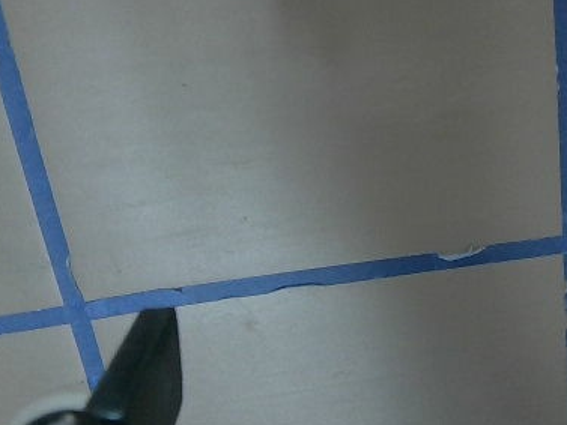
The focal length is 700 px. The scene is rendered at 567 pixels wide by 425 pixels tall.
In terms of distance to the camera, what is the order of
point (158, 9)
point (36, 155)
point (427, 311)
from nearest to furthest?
1. point (158, 9)
2. point (36, 155)
3. point (427, 311)

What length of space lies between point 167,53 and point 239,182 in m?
0.066

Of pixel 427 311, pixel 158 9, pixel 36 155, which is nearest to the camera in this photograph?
pixel 158 9

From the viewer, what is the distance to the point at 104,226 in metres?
0.334

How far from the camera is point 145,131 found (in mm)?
316

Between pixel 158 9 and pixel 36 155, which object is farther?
pixel 36 155

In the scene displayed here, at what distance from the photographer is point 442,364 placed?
354 mm

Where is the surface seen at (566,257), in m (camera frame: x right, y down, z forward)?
(0.135, 0.022, 0.330)

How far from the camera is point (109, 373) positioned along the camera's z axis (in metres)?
0.121

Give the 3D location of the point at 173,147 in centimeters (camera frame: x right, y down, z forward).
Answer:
(-4.9, -2.9, 31.8)

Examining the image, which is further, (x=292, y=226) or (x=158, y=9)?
(x=292, y=226)

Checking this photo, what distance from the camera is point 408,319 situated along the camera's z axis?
345mm

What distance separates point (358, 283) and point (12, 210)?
163 mm

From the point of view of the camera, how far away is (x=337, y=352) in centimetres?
35.4

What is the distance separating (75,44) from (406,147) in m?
0.150

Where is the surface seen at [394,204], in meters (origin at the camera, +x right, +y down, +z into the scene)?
(0.051, -0.003, 0.323)

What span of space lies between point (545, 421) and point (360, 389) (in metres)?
0.098

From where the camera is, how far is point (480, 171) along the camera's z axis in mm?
316

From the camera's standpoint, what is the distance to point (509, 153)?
0.312 metres

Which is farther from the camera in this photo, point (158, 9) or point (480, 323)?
point (480, 323)

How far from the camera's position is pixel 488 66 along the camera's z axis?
297 millimetres

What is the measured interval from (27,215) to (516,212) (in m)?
0.225

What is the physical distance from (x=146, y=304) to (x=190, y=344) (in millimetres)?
30
